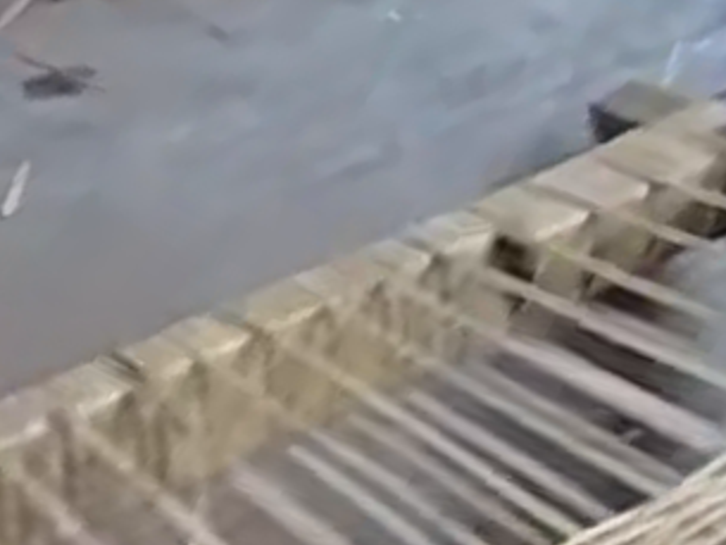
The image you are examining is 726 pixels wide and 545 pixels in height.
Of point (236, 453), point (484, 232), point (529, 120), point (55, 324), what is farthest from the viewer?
point (529, 120)

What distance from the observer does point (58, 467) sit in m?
0.956

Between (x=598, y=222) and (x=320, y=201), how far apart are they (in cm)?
28.5

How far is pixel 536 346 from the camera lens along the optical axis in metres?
1.011

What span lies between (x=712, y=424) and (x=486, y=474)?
0.143 metres

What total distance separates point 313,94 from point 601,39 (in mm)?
233

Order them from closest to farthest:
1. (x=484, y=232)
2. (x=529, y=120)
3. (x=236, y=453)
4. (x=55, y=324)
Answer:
(x=236, y=453) < (x=484, y=232) < (x=55, y=324) < (x=529, y=120)

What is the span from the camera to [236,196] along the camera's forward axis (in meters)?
1.318

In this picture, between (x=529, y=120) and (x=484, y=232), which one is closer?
(x=484, y=232)

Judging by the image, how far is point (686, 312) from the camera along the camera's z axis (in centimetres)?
105.2

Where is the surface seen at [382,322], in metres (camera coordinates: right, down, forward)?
(0.011, 0.029, 1.023)

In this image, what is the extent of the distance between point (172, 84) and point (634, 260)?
0.424 meters

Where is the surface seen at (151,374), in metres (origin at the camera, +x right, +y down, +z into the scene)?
(-0.121, 0.059, 1.006)

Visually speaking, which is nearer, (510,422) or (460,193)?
(510,422)

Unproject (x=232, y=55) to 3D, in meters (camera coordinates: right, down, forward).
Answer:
(-0.102, -0.169, 1.376)

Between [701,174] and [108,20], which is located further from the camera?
[108,20]

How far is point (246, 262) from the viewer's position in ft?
4.284

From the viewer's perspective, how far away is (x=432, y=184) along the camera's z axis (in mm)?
1350

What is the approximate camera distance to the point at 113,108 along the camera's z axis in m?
1.318

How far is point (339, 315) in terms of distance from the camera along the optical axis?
1045 millimetres

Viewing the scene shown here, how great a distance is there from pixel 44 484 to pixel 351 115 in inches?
19.79

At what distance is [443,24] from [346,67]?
100mm

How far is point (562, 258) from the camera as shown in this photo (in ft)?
3.532
